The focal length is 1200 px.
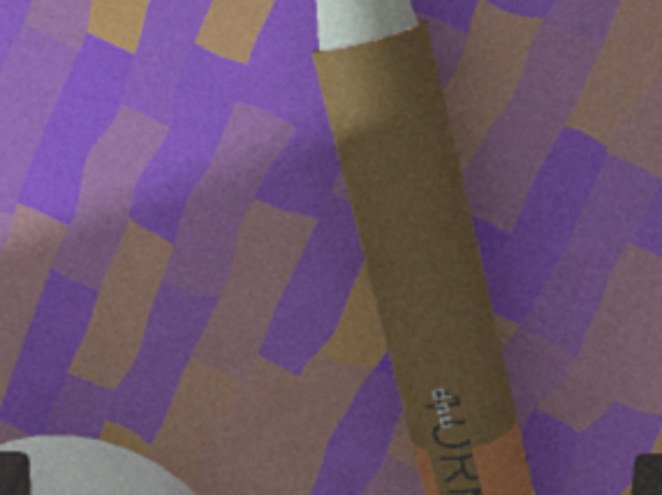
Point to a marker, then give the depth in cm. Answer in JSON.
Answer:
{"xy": [417, 234], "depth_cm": 17.9}

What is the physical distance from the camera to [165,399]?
21.0 centimetres

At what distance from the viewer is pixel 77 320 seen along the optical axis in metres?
0.207

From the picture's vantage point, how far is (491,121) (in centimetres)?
19.2

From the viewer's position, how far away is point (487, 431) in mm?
188

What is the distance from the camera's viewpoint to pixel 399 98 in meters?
0.175

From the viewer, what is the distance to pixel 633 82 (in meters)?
0.188

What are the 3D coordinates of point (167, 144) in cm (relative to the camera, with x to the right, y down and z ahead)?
(-2.7, -1.7, 19.7)

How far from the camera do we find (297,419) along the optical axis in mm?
209

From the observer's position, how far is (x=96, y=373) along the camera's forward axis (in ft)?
0.688
